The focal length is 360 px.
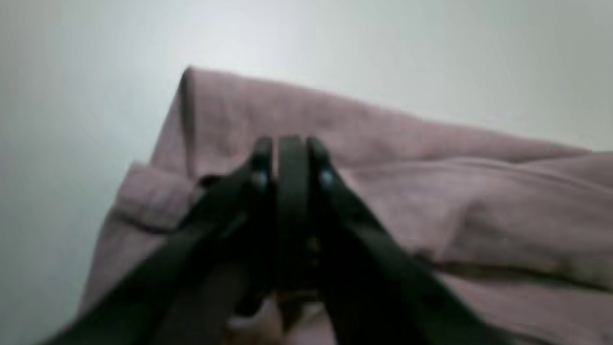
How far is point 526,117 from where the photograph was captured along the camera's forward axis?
0.19 m

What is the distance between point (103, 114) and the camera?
0.413ft

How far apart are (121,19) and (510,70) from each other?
0.604ft

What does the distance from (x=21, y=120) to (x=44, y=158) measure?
0.050ft

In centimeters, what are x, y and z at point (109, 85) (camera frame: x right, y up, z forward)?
(-7.3, 3.2, 12.9)

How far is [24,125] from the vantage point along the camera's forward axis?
0.12 m

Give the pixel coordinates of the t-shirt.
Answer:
[513,207]

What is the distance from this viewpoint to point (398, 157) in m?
0.16

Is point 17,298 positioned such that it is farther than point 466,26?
No

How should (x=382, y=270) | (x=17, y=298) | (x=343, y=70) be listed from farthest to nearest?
(x=343, y=70) → (x=17, y=298) → (x=382, y=270)

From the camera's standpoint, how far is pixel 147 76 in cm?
13.4

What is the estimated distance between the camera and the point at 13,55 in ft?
0.39

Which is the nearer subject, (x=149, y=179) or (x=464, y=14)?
(x=149, y=179)

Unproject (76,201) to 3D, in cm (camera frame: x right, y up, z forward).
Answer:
(-7.8, -1.0, 11.7)

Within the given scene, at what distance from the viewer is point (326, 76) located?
0.16m

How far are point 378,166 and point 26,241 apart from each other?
0.431 feet

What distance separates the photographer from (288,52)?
6.08 inches

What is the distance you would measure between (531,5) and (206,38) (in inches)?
7.09
